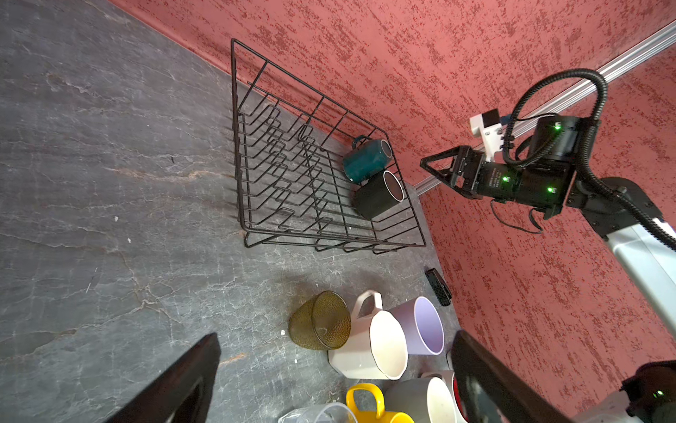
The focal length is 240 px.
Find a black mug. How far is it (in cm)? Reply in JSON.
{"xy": [379, 196], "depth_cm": 56.2}
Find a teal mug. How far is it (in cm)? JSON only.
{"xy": [367, 160], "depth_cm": 59.8}
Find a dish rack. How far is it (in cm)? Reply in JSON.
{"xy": [294, 129], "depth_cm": 60.6}
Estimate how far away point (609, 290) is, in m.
0.59
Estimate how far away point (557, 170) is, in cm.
34.7
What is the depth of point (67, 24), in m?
0.34
